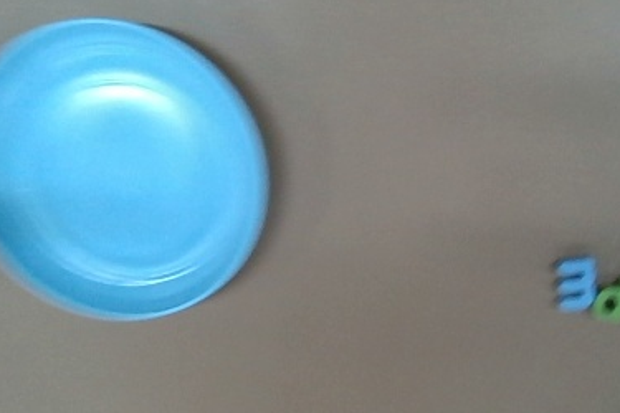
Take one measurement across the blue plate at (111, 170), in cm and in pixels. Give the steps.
Real size ≈ 19.8 cm
Opposite edges: (109, 20), (109, 318)
Size in the image = 318 - 20 = 298 px
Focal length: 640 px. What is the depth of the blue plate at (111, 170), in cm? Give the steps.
Distance from the camera = focal length · real size / size in the image = 640 · 19.8 / 298 = 42.5 cm
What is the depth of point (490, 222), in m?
0.444
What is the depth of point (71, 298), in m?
0.444
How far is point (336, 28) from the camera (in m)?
0.408
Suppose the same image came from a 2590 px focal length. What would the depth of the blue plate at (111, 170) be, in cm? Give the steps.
Distance from the camera = focal length · real size / size in the image = 2590 · 19.8 / 298 = 172.1 cm
